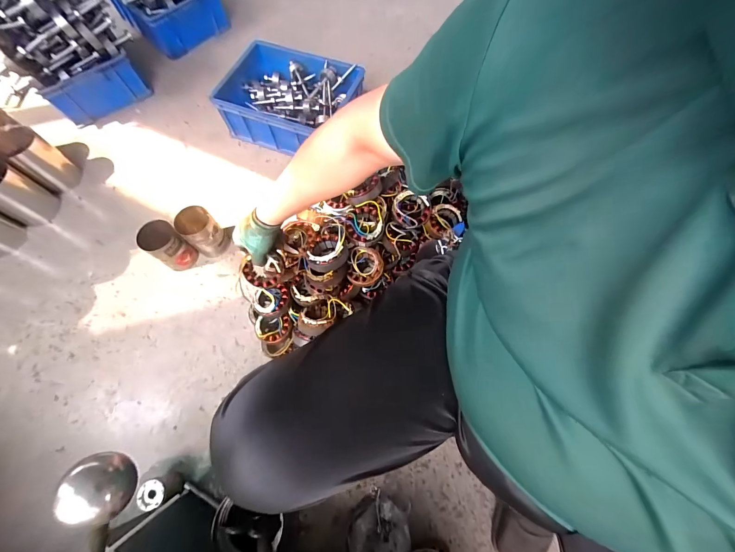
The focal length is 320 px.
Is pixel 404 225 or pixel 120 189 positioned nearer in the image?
pixel 404 225

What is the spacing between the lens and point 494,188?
220 mm

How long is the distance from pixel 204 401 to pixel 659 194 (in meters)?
0.883

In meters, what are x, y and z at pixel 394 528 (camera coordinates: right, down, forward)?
(0.054, 0.498, 0.636)

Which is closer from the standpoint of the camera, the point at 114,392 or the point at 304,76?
the point at 114,392

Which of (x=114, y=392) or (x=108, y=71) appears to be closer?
(x=114, y=392)

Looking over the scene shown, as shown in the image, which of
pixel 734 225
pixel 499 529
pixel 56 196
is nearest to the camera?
pixel 734 225

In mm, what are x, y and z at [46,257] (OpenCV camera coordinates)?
(-1001, -58, 1003)

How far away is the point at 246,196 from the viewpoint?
3.468 feet

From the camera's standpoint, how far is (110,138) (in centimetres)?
111.7

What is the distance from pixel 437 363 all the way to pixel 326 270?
0.337 metres

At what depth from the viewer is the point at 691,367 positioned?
0.176 meters

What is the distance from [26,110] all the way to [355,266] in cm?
139.5

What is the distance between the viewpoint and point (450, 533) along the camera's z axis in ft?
2.200

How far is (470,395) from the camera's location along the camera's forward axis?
335 mm

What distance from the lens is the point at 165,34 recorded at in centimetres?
119.1

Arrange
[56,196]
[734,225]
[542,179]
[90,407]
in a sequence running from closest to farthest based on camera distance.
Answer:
1. [734,225]
2. [542,179]
3. [90,407]
4. [56,196]

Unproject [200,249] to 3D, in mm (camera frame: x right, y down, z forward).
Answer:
(-467, -73, 900)

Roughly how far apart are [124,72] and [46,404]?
1.056 meters

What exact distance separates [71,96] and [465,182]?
1408mm

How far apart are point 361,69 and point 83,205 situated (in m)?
0.978

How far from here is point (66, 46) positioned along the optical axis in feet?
3.209

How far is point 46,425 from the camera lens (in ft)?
2.522
